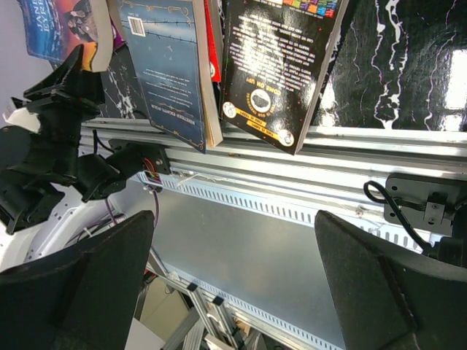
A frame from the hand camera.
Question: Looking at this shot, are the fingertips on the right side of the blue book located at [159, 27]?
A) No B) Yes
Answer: B

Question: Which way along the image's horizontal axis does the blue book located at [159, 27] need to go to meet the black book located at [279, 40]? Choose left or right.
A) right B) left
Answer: A

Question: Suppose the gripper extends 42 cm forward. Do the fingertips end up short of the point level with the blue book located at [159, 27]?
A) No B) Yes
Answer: A

